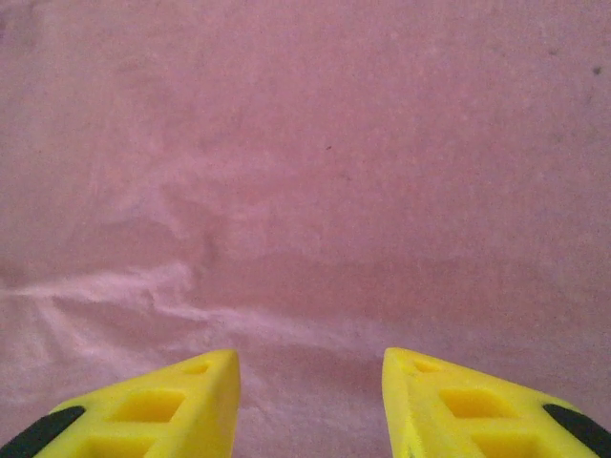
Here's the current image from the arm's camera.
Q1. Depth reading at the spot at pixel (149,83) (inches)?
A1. 9 inches

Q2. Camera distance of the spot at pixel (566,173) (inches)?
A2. 6 inches

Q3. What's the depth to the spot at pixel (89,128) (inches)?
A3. 10 inches

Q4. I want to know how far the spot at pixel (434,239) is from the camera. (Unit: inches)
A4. 6 inches

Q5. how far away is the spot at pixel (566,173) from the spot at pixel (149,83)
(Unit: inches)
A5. 9 inches

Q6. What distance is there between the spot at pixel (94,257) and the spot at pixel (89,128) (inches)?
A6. 4 inches

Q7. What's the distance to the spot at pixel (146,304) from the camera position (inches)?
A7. 8 inches

